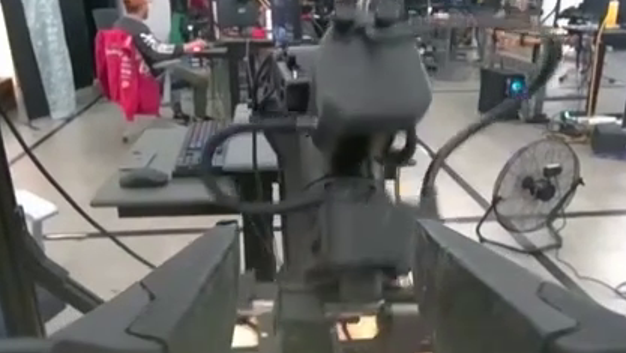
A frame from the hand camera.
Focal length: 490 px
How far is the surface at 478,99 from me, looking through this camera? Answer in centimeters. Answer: The camera is 523.9 centimeters from the surface at 478,99.
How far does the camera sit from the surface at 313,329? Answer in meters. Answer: Maybe 0.279 meters.
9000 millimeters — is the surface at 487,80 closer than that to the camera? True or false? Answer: true
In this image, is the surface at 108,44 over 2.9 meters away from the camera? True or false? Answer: true
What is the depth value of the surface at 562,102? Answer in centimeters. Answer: It's roughly 481.3 centimeters from the lens.
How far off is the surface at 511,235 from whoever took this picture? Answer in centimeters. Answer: Around 283.6 centimeters.
